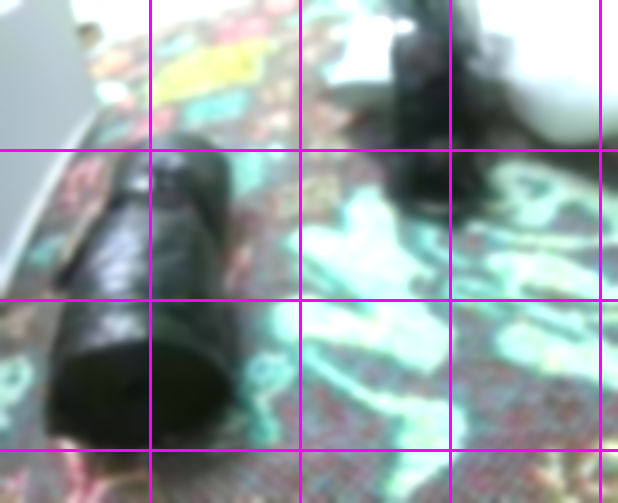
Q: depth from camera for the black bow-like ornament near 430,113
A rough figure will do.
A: About 0.19 meters.
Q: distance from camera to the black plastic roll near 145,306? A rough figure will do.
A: About 0.14 meters.
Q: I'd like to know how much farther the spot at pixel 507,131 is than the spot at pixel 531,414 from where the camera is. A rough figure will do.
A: About 0.11 meters.
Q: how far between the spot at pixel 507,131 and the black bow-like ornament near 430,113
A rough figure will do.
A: About 0.06 meters.
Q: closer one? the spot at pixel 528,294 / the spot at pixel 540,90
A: The spot at pixel 528,294.
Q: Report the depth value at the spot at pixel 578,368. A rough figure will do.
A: About 0.13 meters.
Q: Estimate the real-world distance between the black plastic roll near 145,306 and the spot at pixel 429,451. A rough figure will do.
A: About 0.07 meters.
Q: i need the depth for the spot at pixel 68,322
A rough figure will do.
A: About 0.14 meters.
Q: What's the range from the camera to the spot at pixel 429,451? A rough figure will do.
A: About 0.12 meters.
